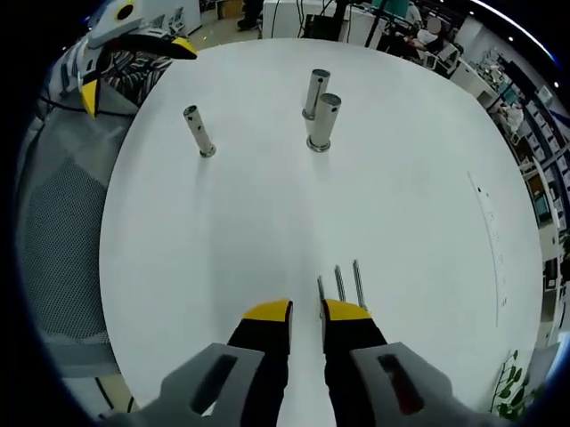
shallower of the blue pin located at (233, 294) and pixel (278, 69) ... No blue pin visible.
